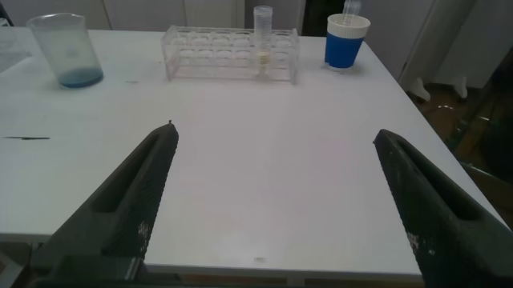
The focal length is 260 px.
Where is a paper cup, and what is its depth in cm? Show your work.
Location: (345, 38)
Endpoints: (326, 41), (361, 44)
Apparent size = √((361 − 326)² + (44 − 41)²) = 35 px
Actual size ≈ 6.5 cm
Depth = focal length × actual size ÷ apparent size = 260 × 6.5 ÷ 35 = 48.3 cm
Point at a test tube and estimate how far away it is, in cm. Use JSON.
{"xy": [264, 49], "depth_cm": 45.4}
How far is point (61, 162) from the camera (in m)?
0.324
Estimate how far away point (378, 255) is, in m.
0.244
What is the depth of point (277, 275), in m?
0.234
